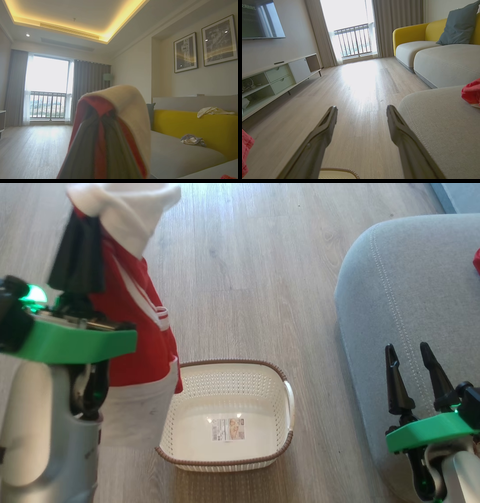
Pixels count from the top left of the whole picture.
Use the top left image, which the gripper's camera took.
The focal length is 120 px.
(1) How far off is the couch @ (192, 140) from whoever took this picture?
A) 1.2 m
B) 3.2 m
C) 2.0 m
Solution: A
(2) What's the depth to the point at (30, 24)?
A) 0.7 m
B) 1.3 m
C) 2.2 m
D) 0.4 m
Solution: C
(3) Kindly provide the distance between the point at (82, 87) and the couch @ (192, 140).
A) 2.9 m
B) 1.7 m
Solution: A
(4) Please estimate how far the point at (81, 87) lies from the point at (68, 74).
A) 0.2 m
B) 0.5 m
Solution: B
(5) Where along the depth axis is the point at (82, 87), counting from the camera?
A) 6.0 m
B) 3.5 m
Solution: B
